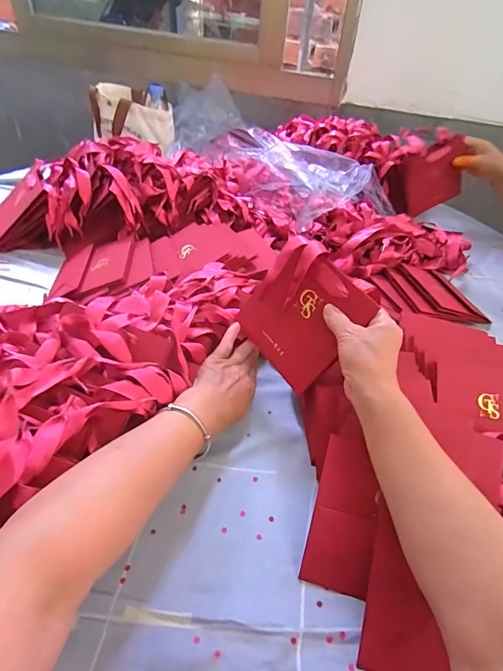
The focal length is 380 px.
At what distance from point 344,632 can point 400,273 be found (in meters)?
0.584

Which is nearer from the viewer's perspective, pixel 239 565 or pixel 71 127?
pixel 239 565

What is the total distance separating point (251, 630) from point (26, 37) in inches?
69.27

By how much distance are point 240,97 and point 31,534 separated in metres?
1.369

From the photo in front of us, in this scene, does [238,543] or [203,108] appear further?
[203,108]

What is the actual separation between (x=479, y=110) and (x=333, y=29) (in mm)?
790

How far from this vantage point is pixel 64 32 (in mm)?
1358

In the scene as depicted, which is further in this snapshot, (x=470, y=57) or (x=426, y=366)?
(x=470, y=57)

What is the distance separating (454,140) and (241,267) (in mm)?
643

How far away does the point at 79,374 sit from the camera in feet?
1.278

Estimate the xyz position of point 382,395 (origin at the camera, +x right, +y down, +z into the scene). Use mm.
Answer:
(119, 55, 343)

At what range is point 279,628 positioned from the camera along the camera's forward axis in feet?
1.041

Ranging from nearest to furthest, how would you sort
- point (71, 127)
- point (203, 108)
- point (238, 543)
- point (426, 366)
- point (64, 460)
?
point (64, 460) → point (238, 543) → point (426, 366) → point (203, 108) → point (71, 127)

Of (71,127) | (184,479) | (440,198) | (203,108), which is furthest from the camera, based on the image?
(71,127)

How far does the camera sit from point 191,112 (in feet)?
3.949

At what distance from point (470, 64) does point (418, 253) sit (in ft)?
2.886

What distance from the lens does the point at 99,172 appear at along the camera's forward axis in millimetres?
702

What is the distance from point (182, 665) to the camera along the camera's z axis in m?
0.296

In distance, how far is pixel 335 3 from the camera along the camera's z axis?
161.0 cm

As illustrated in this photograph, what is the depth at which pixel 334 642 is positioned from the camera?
314mm

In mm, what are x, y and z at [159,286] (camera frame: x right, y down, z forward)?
(-125, -65, 533)

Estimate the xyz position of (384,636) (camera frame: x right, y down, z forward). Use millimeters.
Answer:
(111, 253, 304)

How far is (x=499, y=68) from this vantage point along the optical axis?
1186 millimetres
